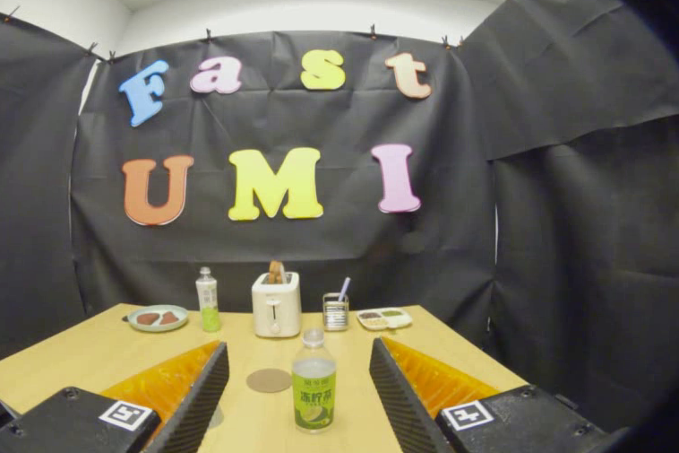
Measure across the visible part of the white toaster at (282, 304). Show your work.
True span ≈ 12.6 cm
Opposite edges: (253, 306), (300, 304)
Span in the image = √((300 − 253)² + (306 − 304)²) = 47 px
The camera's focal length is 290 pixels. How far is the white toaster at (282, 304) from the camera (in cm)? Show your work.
Distance from the camera = focal length × true span ÷ span in the image = 290 × 12.6 ÷ 47 = 77.7 cm
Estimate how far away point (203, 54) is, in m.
1.081
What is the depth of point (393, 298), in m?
1.033
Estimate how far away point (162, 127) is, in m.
1.070
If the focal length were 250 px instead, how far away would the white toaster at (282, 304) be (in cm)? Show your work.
Distance from the camera = focal length × true span ÷ span in the image = 250 × 12.6 ÷ 47 = 67.0 cm
